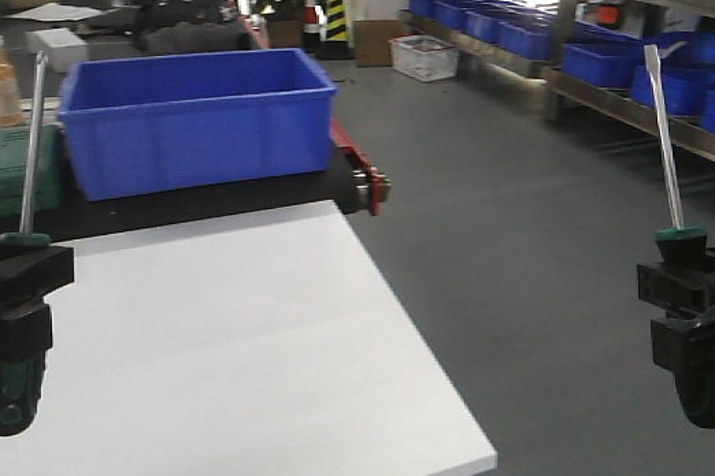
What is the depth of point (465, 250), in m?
2.633
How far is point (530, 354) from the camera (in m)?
2.046
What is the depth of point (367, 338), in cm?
93.3
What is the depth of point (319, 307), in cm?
100.2
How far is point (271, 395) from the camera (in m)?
0.828
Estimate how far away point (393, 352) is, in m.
0.904
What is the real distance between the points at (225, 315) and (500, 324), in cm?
133.1
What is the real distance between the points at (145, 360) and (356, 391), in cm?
29.3
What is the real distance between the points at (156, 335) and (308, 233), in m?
0.346
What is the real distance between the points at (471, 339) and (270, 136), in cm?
112.2
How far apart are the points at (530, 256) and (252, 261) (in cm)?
155.7
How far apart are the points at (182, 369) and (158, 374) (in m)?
0.030
